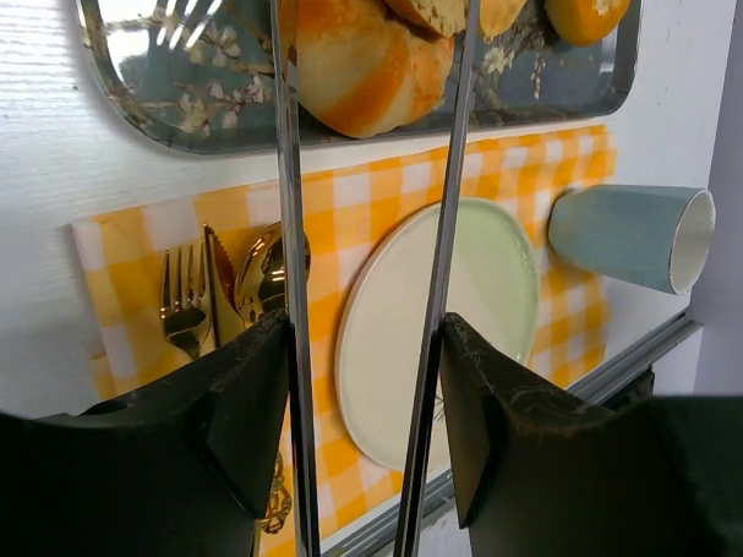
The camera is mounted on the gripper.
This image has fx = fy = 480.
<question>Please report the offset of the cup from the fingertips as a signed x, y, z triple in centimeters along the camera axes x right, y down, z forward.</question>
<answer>(20.1, -4.1, 20.9)</answer>
